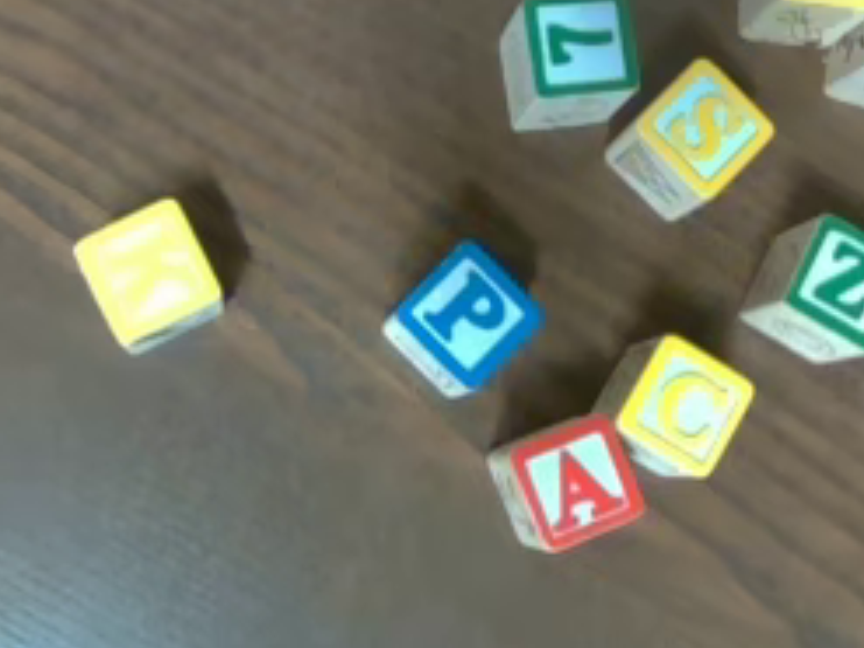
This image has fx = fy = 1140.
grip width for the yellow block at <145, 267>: 3.0 cm
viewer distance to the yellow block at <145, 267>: 30.2 cm
